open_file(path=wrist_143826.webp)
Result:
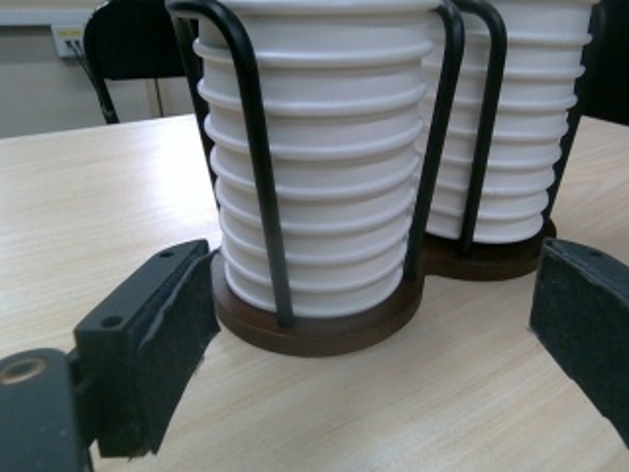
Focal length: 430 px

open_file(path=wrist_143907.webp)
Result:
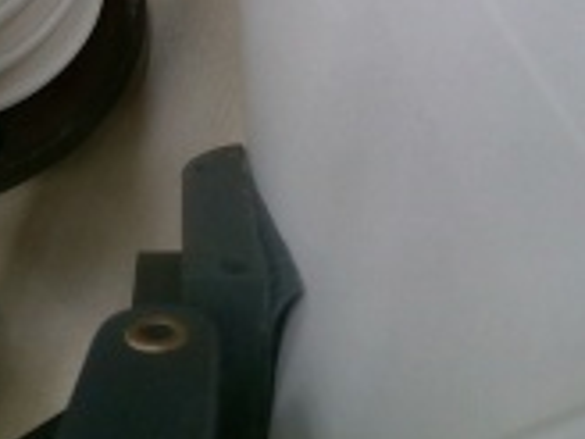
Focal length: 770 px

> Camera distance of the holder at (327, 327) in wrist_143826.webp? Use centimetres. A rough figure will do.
About 18 centimeters from the camera.
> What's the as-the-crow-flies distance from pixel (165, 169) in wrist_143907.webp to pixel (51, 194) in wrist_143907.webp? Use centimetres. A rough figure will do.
Around 3 centimeters.
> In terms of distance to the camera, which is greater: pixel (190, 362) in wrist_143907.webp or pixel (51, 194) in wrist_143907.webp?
Pixel (51, 194) in wrist_143907.webp sits farther back.
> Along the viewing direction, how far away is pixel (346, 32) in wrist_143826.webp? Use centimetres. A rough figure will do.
Somewhere near 12 centimeters.
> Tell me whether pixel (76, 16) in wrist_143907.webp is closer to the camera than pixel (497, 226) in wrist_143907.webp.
No
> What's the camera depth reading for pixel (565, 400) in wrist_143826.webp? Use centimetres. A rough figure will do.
About 16 centimeters from the camera.
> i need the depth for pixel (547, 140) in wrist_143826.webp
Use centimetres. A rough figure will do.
It's about 19 centimeters away.
